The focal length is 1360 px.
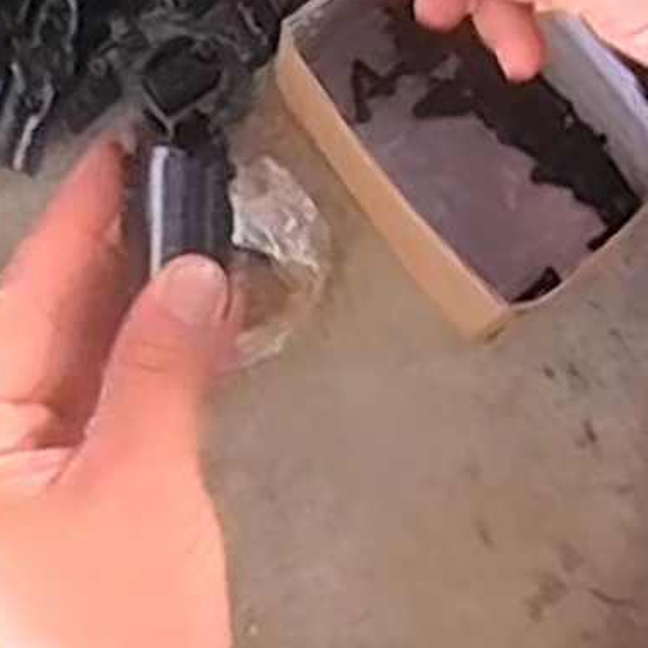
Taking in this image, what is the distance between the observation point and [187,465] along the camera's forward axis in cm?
33.2

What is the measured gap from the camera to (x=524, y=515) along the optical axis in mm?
753

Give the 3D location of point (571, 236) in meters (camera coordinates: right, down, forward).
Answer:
(0.142, -0.050, 0.778)

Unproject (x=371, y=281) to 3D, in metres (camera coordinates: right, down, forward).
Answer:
(0.027, -0.025, 0.767)

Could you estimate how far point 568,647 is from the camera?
2.440ft

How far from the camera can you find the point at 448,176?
78.3cm

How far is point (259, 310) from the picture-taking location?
0.751 metres

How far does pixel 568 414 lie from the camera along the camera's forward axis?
763mm

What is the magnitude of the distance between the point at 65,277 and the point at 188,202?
0.124 feet

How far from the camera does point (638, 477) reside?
0.759 metres

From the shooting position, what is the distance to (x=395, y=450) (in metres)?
0.755

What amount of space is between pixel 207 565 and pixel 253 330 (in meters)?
0.414

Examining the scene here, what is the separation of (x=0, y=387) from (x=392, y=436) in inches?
17.27

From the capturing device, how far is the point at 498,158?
0.787 metres

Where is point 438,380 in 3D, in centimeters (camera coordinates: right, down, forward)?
(6.3, 3.0, 76.4)

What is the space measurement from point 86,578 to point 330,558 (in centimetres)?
44.0

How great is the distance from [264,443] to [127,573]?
431mm

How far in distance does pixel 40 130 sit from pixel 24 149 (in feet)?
0.053
